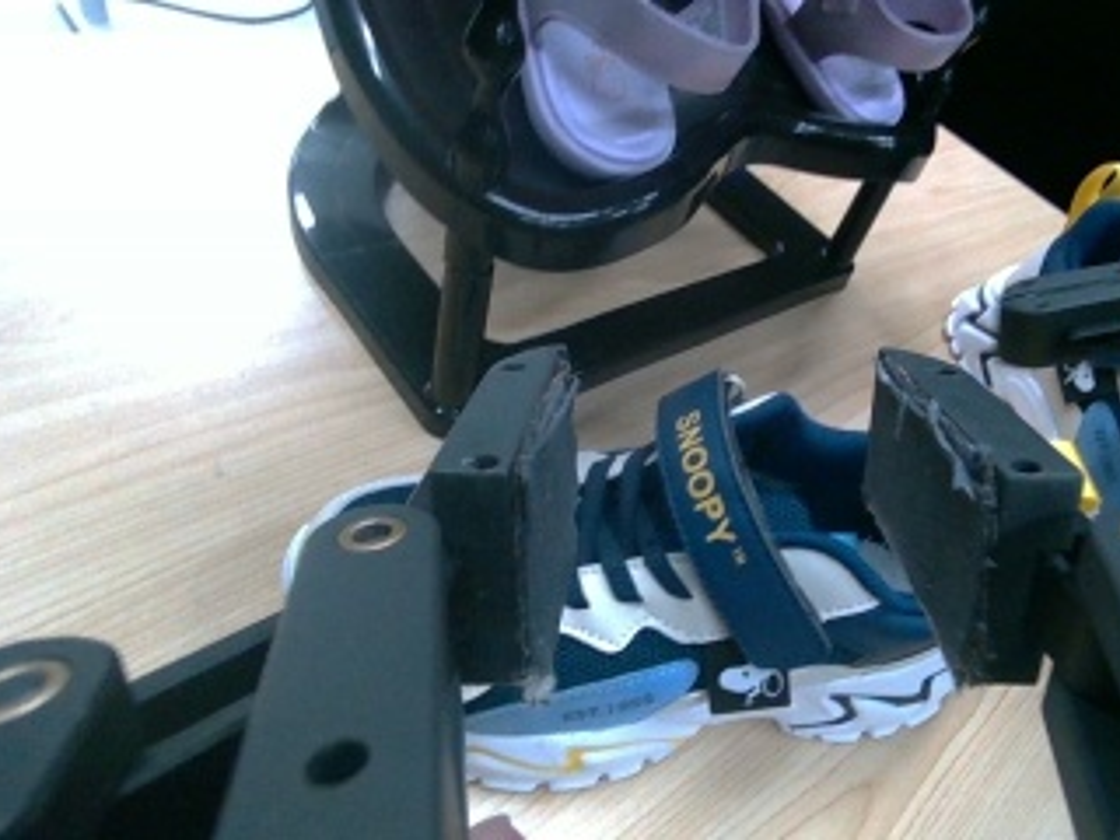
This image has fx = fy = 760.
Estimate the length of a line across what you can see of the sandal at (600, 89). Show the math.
Physical span ≈ 6.1 cm
Opposite edges: (523, 89), (722, 89)
Span in the image = 722 − 523 = 199 px
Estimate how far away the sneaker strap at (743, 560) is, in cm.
19.6
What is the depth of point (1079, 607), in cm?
7.6
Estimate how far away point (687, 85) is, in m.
0.223
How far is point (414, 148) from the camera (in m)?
0.214
